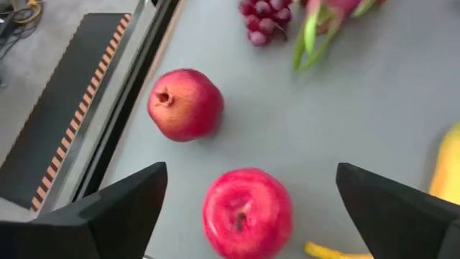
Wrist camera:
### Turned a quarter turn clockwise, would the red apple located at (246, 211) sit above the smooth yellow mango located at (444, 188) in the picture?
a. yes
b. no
a

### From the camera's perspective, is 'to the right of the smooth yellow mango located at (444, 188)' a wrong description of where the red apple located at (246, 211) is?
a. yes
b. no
a

